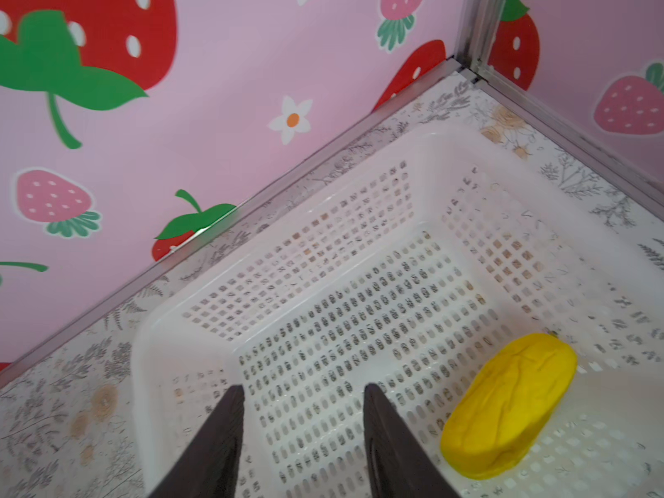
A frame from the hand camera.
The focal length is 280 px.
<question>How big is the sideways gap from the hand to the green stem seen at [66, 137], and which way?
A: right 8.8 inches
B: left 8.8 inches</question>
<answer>B</answer>
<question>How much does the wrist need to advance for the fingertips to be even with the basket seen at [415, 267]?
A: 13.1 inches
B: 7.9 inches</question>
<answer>B</answer>
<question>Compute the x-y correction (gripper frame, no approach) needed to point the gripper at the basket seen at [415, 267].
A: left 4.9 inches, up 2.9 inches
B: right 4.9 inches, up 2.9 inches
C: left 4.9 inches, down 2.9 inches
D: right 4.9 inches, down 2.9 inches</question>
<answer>D</answer>
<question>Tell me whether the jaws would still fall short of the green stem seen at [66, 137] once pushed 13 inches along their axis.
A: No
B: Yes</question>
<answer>A</answer>
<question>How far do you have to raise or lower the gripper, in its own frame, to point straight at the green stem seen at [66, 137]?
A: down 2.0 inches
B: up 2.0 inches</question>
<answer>B</answer>
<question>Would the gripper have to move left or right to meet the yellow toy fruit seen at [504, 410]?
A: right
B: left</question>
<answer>A</answer>
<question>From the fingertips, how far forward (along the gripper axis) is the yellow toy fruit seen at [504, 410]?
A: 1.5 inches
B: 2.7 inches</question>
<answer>B</answer>
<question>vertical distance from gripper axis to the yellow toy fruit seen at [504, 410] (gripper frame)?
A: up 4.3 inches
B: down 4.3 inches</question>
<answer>B</answer>
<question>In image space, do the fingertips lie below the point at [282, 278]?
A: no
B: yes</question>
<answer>B</answer>
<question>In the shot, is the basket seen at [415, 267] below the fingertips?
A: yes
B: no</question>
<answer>B</answer>
